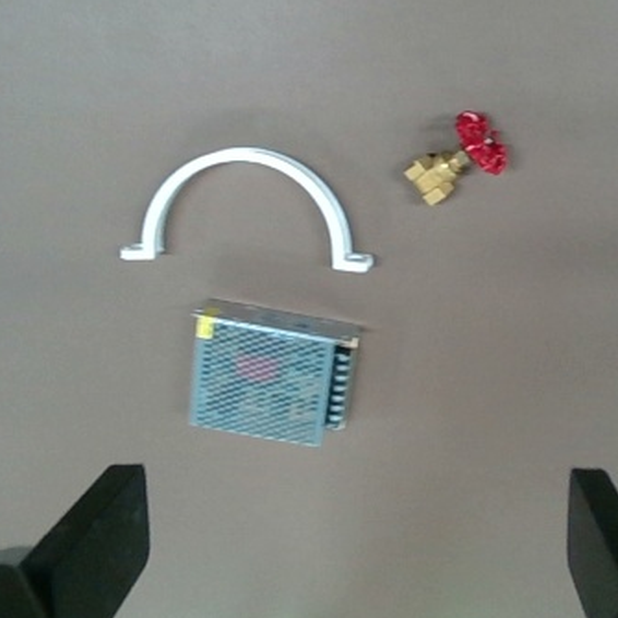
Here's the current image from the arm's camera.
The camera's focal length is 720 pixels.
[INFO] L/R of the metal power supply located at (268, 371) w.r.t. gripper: left
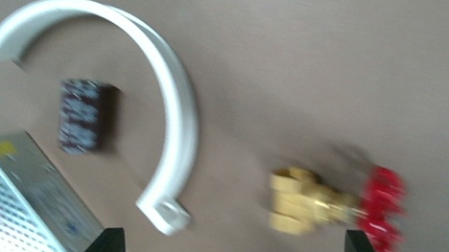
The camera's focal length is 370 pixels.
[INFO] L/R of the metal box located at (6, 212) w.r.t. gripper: left
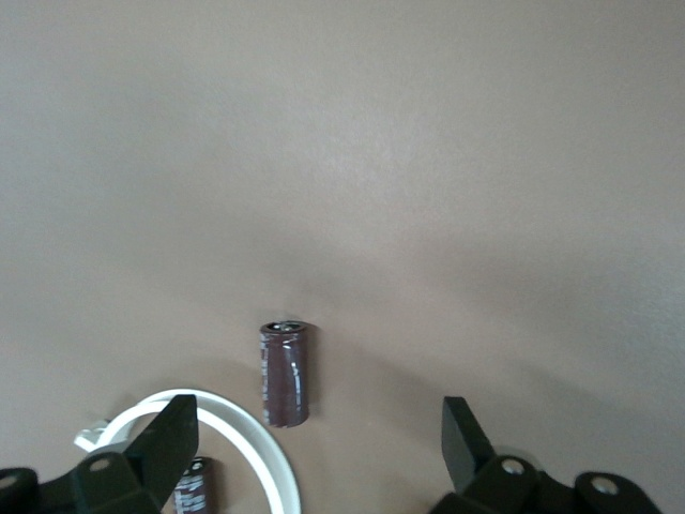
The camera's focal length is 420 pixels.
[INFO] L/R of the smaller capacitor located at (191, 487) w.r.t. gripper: left
